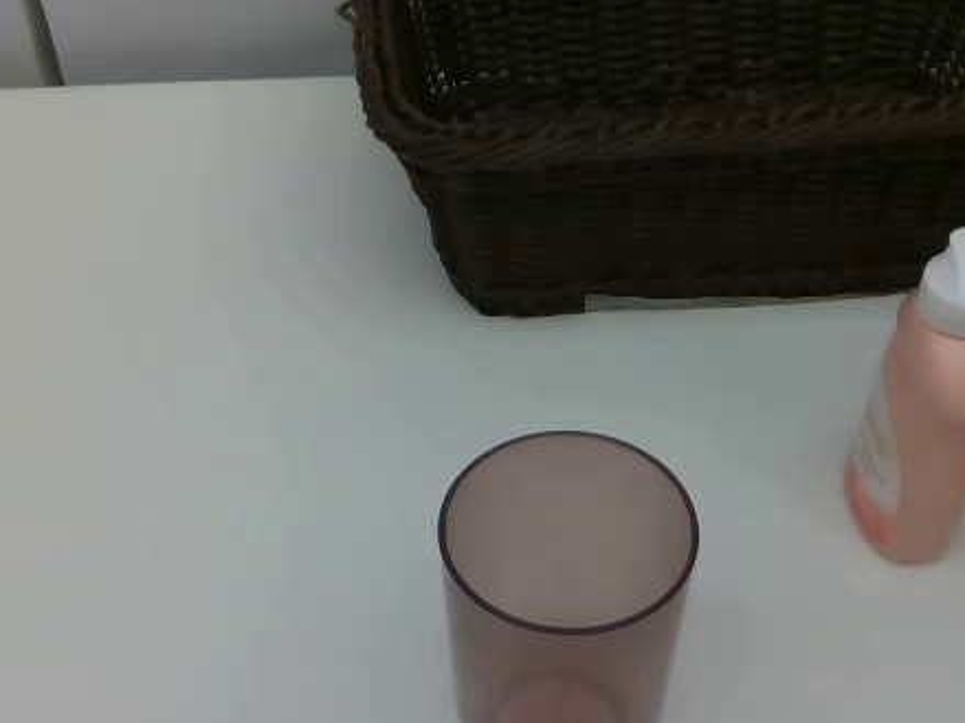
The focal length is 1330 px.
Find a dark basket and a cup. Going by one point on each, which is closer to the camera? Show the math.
Dark basket: pixel (748, 236), depth ≈ 52.3 cm
Cup: pixel (570, 601), depth ≈ 41.3 cm
Comparison: 41.3 < 52.3
Closer to the camera: cup
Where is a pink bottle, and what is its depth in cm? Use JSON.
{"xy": [928, 414], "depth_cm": 42.5}
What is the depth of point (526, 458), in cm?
37.9
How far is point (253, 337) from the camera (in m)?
0.540
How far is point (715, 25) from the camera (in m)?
0.636
